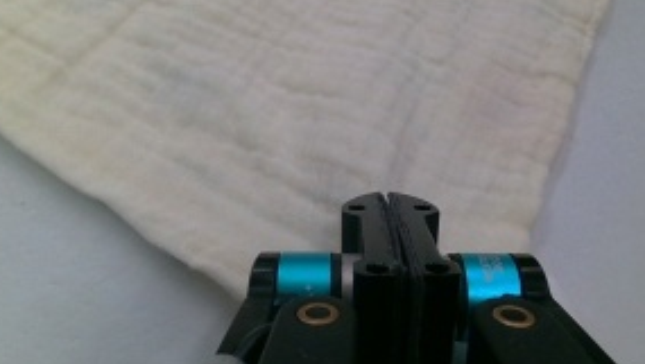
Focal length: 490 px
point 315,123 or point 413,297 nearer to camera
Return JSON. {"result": "point 413,297"}
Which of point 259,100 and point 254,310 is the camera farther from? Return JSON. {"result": "point 259,100"}
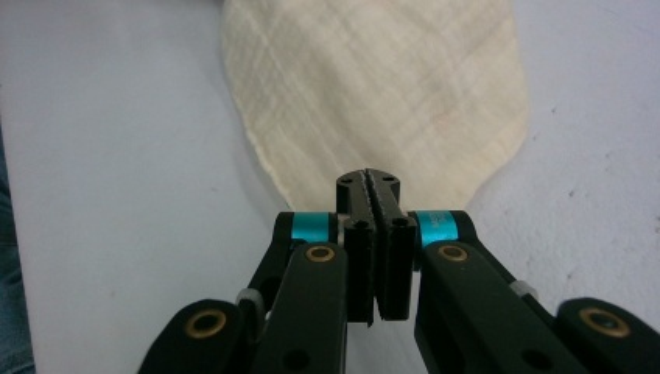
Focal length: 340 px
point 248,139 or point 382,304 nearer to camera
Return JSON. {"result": "point 382,304"}
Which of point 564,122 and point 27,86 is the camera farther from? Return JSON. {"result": "point 27,86"}
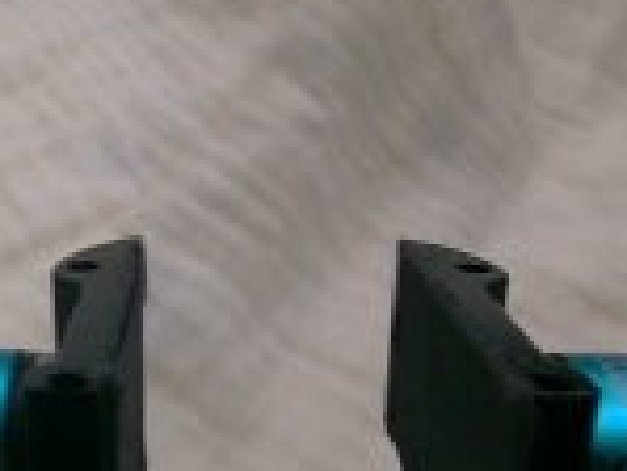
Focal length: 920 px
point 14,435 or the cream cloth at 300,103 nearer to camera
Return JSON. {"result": "point 14,435"}
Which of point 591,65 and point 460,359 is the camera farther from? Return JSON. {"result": "point 591,65"}
